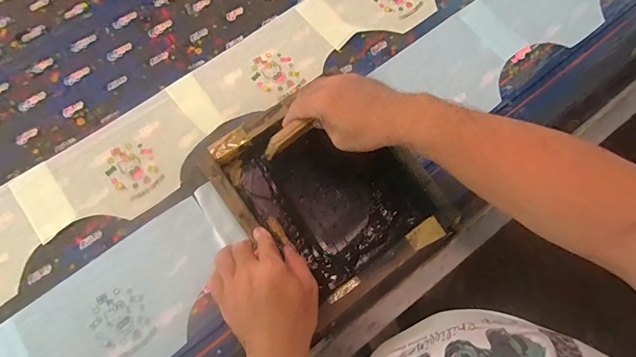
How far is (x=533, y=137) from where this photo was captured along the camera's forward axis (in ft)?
1.196

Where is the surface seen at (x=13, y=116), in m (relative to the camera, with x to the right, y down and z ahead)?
(-0.477, -0.096, 0.594)

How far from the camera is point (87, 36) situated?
0.646 meters

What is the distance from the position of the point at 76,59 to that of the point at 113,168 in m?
0.216

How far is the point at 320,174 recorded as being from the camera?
56.5 centimetres

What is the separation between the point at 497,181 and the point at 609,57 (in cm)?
46.2

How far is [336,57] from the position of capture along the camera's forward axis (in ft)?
2.079

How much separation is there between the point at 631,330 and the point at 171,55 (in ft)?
2.336

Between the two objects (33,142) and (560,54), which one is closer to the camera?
(33,142)

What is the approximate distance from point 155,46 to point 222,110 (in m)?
0.173

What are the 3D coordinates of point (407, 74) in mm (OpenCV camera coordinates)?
(147, -169, 621)

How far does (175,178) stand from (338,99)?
29.0 cm

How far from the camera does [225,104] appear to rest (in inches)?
23.45

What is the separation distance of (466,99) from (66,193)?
62.4 centimetres

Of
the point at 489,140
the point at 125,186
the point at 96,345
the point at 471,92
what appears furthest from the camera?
the point at 471,92

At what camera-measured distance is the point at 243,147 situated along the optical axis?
1.765ft

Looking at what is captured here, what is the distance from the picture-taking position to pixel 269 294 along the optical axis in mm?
389

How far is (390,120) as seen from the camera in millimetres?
401

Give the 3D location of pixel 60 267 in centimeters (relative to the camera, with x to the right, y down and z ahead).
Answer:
(-35.4, 12.3, 51.3)

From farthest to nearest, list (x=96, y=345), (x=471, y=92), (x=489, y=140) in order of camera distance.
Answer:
(x=471, y=92) → (x=96, y=345) → (x=489, y=140)

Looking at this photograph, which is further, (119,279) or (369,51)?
(369,51)

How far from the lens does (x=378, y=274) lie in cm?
47.8

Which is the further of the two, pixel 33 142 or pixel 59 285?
pixel 33 142
